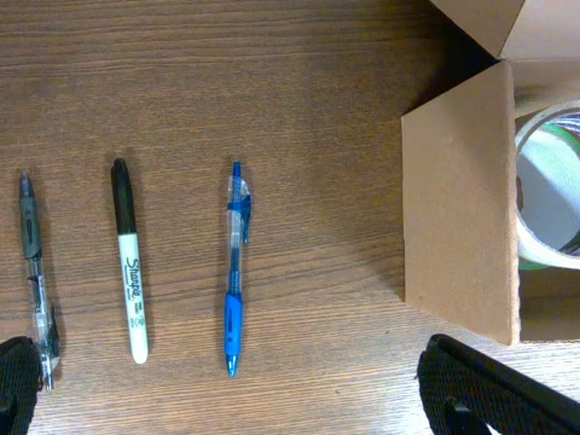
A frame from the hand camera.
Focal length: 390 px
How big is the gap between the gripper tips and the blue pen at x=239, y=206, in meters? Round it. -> 0.17 m
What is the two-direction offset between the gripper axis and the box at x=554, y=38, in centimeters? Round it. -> right by 15 cm, then up by 7 cm
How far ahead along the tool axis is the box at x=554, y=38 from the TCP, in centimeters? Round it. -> 13 cm
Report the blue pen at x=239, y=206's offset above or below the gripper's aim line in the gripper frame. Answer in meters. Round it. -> down by 0.04 m
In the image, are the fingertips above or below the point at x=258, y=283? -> below
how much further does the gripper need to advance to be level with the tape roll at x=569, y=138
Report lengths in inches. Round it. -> 6 in
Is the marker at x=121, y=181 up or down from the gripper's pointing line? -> down
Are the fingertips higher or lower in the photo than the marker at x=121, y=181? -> lower
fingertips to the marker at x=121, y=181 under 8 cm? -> nope
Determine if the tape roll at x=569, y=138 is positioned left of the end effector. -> nope
